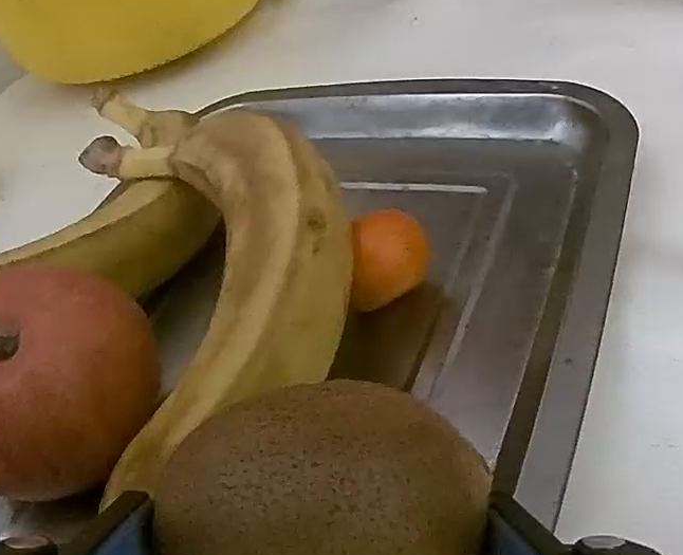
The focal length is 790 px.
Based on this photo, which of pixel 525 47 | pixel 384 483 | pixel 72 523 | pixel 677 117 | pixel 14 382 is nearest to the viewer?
pixel 384 483

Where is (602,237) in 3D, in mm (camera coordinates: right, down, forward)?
(79, -13, 230)

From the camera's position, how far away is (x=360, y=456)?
121 millimetres

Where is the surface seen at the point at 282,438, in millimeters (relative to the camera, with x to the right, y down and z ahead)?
(-9, 26, 124)

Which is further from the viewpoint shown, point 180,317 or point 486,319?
point 180,317

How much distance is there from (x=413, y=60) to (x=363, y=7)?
0.08 m

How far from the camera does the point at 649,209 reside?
261 mm

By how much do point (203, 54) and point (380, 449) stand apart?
365mm

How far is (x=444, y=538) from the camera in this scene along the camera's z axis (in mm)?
118

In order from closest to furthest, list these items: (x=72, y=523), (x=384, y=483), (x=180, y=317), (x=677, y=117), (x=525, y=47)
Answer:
(x=384, y=483)
(x=72, y=523)
(x=180, y=317)
(x=677, y=117)
(x=525, y=47)

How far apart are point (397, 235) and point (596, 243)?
0.198 feet

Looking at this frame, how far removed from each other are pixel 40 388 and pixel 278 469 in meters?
0.10

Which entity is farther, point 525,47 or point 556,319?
point 525,47

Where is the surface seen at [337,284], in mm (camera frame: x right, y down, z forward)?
(-1, 2, 211)

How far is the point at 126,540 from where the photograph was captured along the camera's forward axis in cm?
11.4

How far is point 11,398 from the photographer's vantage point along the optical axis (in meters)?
0.19

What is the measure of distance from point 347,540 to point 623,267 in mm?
160

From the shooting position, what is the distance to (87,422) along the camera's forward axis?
0.20m

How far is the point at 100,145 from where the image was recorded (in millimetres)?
292

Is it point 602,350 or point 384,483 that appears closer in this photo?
point 384,483

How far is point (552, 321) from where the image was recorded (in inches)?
8.83

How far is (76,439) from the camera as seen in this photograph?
0.20 metres
